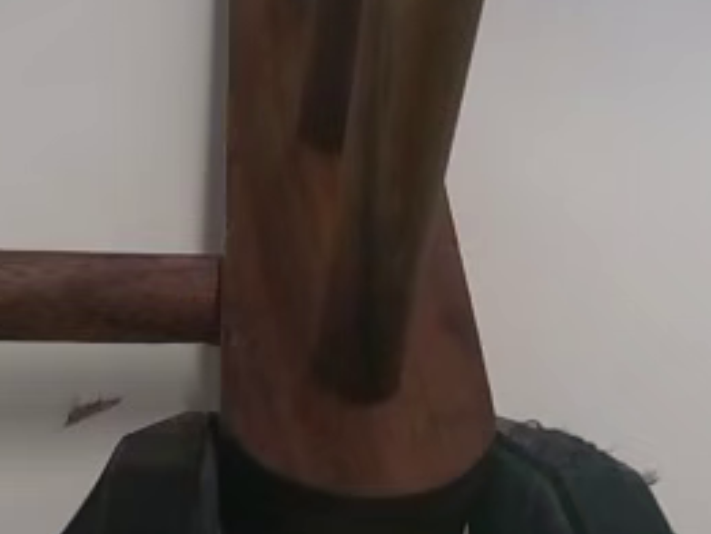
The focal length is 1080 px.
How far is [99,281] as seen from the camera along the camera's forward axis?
0.354 ft

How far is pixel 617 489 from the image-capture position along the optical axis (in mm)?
86

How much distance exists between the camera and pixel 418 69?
7.1 centimetres

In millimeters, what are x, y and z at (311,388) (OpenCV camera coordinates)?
(-4, 11, 93)

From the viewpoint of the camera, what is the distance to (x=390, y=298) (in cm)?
8.6

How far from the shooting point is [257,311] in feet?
0.323

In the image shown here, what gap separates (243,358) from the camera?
0.095m

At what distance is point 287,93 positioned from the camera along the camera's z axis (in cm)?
12.4

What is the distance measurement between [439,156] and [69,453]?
0.181ft

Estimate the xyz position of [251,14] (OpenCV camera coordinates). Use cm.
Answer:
(-1.4, -3.3, 14.5)

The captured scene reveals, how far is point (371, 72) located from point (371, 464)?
0.106 feet

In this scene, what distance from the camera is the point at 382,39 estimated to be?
0.071m

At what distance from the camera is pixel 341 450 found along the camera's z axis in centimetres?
8.8

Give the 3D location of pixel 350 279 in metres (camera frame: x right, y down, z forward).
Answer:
(-0.001, 0.001, 0.085)

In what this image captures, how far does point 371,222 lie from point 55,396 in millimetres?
55

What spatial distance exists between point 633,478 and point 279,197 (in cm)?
4.5
